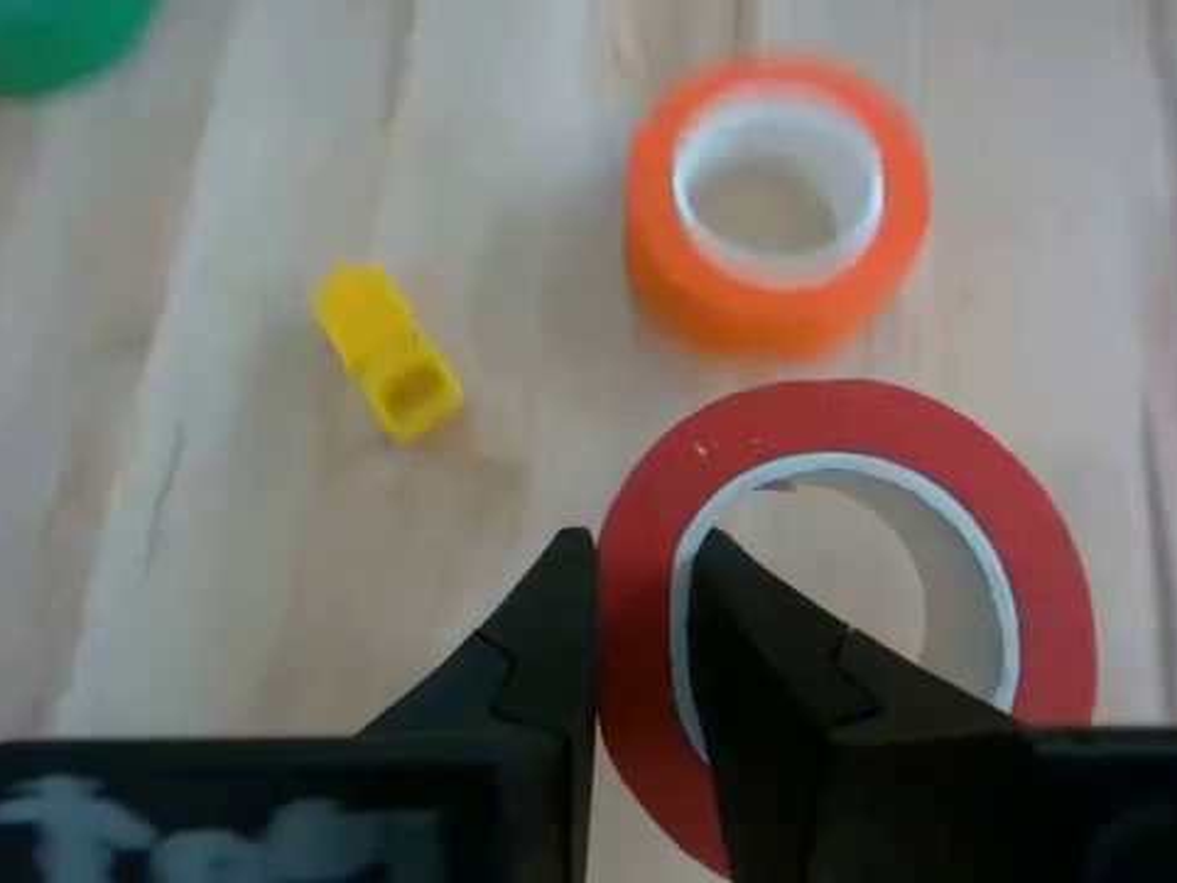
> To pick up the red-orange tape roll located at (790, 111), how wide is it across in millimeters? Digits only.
60
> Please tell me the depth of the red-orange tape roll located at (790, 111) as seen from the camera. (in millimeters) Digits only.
168
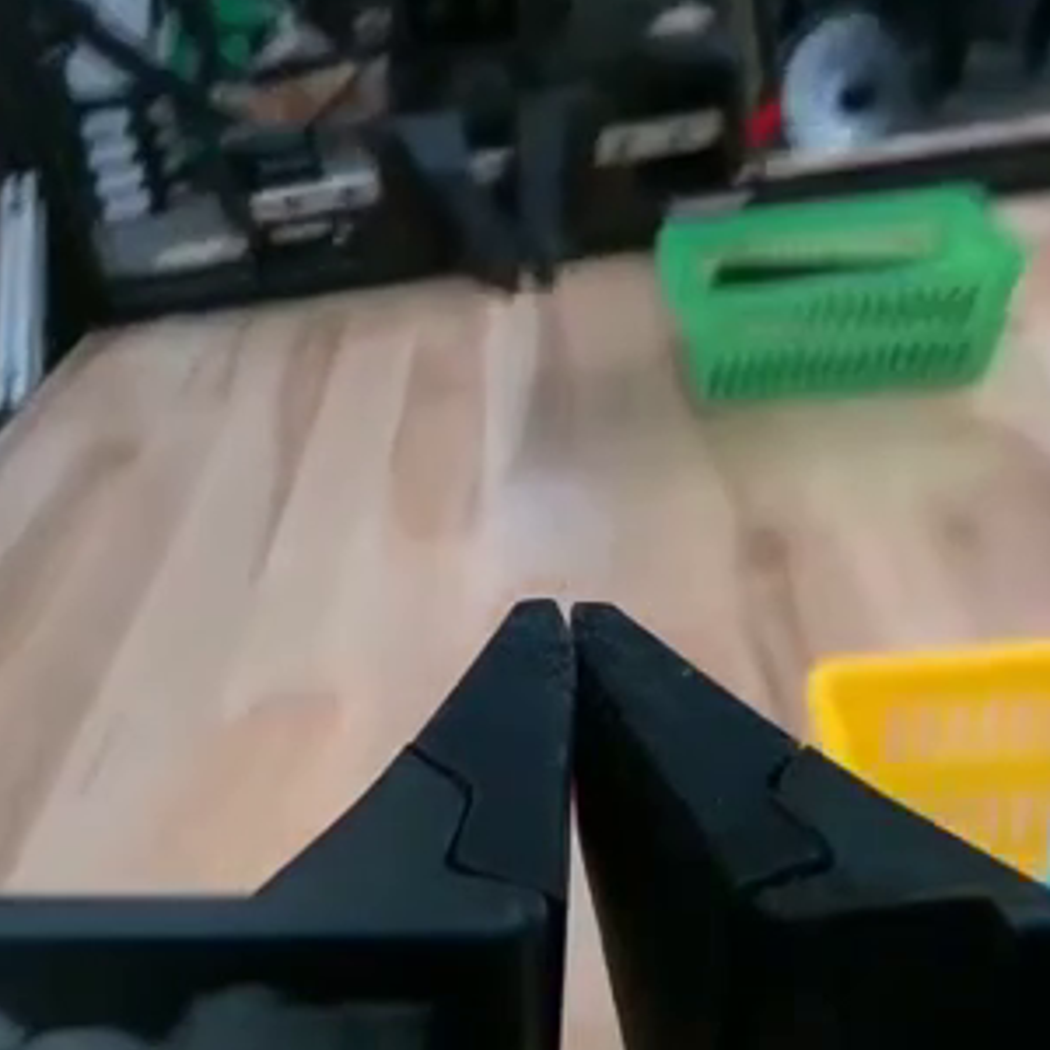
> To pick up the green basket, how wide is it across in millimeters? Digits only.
138
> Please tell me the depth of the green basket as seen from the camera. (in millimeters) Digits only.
488
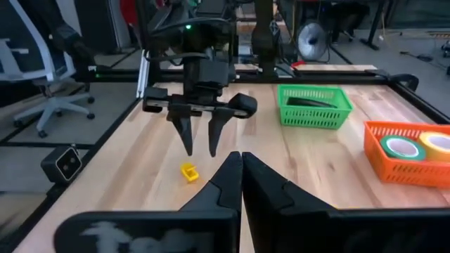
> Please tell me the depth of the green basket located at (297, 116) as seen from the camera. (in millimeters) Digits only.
490
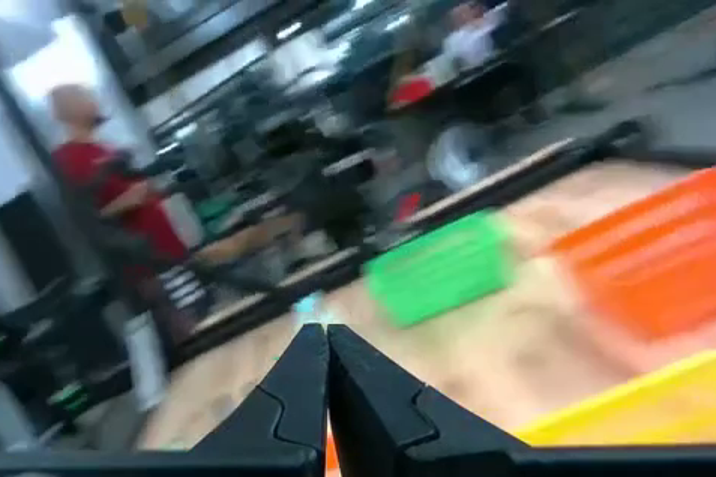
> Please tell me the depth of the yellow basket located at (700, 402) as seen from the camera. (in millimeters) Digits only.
240
